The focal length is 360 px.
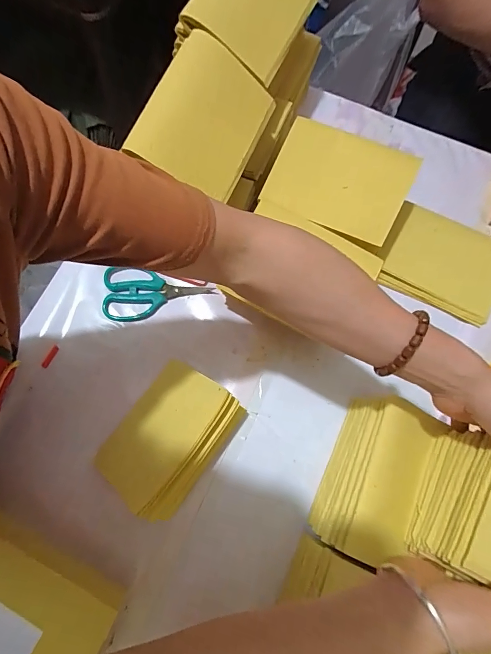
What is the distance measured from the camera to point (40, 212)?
19.3 cm

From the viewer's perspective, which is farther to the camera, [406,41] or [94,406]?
[406,41]

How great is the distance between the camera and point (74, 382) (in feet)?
1.53

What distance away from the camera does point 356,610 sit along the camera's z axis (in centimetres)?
23.2

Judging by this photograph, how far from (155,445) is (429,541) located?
0.28 meters

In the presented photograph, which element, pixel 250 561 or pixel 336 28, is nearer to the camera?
pixel 250 561

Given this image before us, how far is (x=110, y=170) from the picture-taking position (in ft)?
0.69

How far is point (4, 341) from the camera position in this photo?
0.797 ft

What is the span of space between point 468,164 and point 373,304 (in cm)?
47.3

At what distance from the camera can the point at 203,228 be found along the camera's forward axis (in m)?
0.24

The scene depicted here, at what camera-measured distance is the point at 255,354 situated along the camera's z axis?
0.49 meters

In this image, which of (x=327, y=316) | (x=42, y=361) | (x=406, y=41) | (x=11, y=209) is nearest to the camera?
(x=11, y=209)

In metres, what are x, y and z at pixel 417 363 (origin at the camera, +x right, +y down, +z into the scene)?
(0.130, 0.030, 0.295)

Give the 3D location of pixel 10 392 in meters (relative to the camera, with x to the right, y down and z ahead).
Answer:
(-0.312, 0.089, 0.440)

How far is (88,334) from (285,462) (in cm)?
30.9

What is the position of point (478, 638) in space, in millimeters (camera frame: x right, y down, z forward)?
(135, 185, 221)

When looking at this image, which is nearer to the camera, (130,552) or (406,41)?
(130,552)

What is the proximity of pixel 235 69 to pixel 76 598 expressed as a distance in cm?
59.6

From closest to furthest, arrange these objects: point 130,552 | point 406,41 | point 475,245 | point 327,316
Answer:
point 327,316 < point 130,552 < point 475,245 < point 406,41

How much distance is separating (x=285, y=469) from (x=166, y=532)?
17.0 centimetres

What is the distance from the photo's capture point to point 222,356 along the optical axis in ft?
1.60

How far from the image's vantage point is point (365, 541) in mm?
333

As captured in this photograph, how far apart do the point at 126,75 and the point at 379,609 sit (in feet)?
4.34
